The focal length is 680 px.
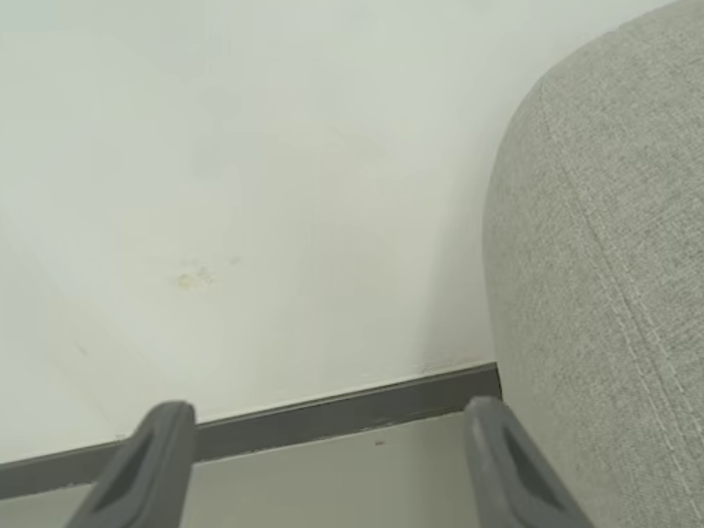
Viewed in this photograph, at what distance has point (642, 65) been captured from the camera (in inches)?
11.53

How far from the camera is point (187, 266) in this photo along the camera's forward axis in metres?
0.522

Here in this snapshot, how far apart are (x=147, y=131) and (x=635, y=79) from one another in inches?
11.91

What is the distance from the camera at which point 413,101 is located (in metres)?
0.445

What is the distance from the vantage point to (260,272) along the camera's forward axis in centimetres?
52.2

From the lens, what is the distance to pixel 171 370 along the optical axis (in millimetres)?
582

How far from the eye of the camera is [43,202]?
1.625ft

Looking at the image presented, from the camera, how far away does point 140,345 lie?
1.858ft

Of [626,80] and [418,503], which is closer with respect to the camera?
[626,80]

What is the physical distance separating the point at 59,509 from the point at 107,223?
33.3cm

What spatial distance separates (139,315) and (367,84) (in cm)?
25.9

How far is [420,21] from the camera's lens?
418 mm

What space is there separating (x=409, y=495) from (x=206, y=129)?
0.323m

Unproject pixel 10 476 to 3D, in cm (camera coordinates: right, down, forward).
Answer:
(-35.4, 21.6, 66.8)

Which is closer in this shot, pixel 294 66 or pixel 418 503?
pixel 294 66

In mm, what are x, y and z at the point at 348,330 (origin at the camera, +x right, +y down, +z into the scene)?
(-2, 54, 550)

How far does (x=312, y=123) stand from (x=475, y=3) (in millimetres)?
117

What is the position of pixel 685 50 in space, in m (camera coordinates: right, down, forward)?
(0.131, -0.083, 0.282)

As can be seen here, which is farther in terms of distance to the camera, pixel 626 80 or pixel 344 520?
pixel 344 520

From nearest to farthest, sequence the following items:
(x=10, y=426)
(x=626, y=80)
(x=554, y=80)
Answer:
(x=626, y=80) < (x=554, y=80) < (x=10, y=426)

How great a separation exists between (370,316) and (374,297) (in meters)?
0.018

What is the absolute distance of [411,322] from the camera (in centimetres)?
54.2

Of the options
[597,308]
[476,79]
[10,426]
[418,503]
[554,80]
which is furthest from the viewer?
[10,426]
